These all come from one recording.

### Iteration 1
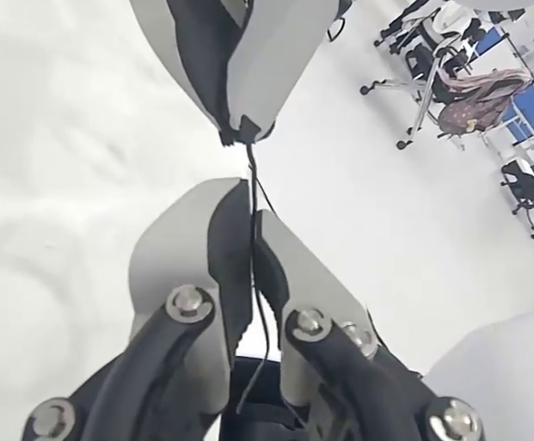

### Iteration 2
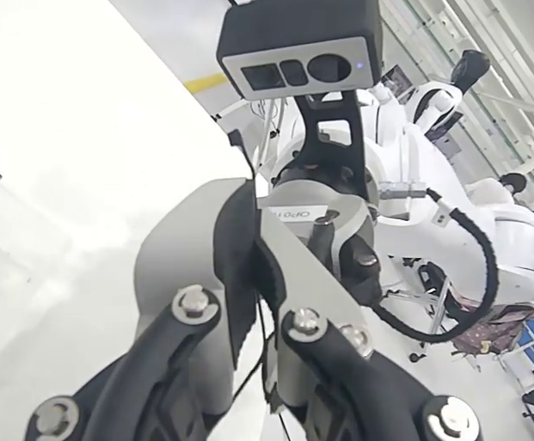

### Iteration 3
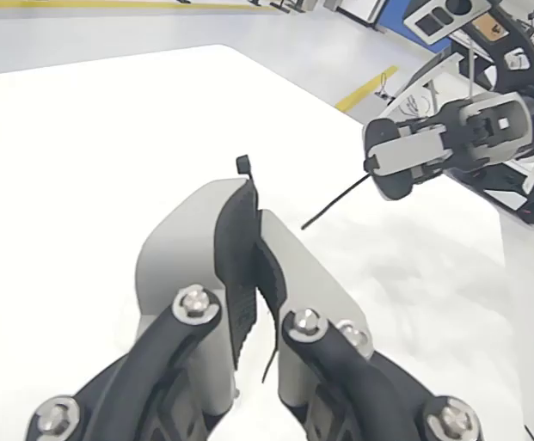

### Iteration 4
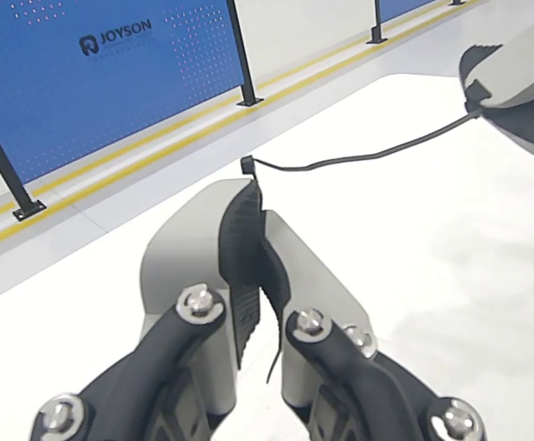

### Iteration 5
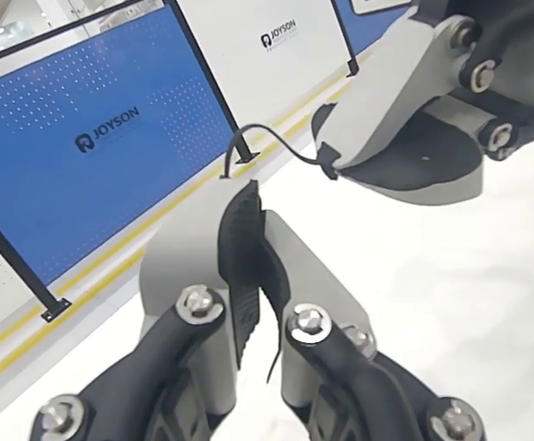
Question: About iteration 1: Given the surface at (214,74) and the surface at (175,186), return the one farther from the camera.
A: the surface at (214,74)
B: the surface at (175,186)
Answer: B

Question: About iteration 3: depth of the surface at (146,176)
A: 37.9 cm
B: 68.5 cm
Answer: A

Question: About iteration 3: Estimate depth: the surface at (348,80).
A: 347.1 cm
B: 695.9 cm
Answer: A

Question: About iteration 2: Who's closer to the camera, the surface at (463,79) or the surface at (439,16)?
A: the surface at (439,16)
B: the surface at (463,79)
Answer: B

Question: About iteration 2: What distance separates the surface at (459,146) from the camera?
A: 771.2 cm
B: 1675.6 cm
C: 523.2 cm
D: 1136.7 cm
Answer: C

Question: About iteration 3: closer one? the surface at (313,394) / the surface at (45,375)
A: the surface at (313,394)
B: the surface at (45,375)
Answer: A

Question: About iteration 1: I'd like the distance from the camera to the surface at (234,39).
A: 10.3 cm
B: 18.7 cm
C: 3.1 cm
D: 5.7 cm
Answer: A

